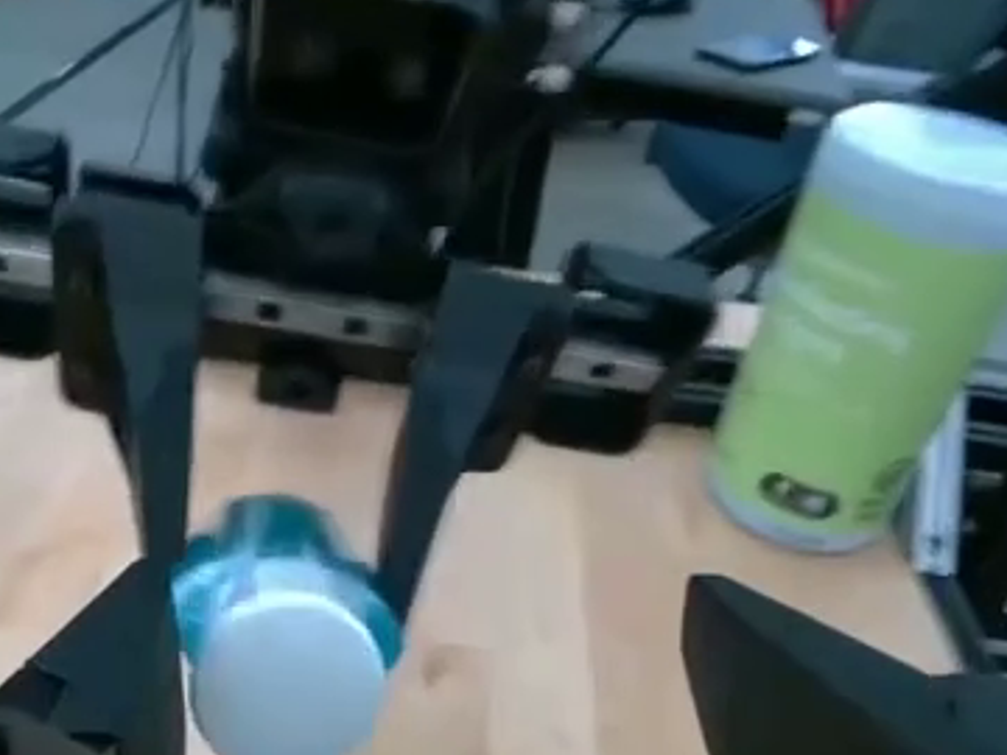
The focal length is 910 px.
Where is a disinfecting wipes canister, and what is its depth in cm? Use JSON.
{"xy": [935, 191], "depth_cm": 38.6}
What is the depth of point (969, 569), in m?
0.629
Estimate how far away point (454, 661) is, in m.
0.420
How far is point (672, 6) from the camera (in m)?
1.263
